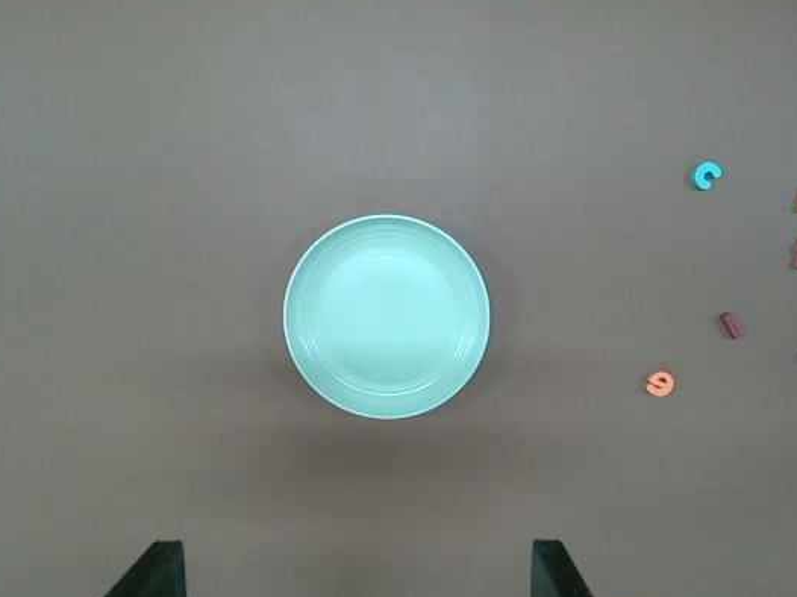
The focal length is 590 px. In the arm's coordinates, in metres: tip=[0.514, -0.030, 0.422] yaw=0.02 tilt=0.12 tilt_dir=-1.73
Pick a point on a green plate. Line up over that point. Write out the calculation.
Green plate: at (387, 305)
Spot straight below the gripper: (396, 304)
Offset right in the image ≈ -0.008 m
Offset up in the image ≈ 0.000 m
Image right, in the arm's axes = (cos(yaw), sin(yaw)) = (cos(0.02), sin(0.02)) = (1.000, 0.020)
Image up, in the arm's axes = (-sin(yaw), cos(yaw)) = (-0.020, 1.000)
Move = offset right * image right + offset up * image up = -0.008 * (1.000, 0.020) + 0.000 * (-0.020, 1.000) = (-0.008, 0.000) m
Target = tip + move = (0.514, -0.030) + (-0.008, 0.000) = (0.506, -0.030) m
Length of the move = sqrt((-0.008)^2 + 0.000^2) = 0.008 m
Already lined up (within 0.02 m)? 0.008 < 0.02, so yes
